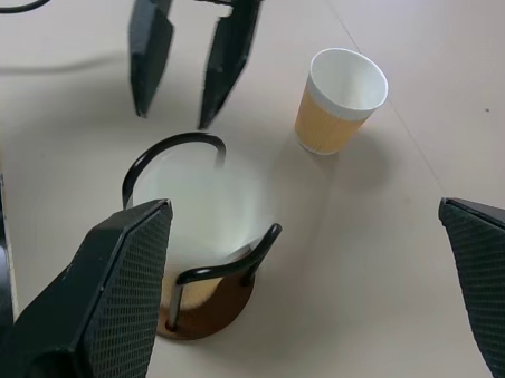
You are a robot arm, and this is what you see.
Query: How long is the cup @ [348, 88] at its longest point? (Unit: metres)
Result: Approx. 0.100 m
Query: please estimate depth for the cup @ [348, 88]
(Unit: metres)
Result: Approx. 0.409 m
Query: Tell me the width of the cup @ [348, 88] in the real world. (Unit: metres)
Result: Approx. 0.061 m
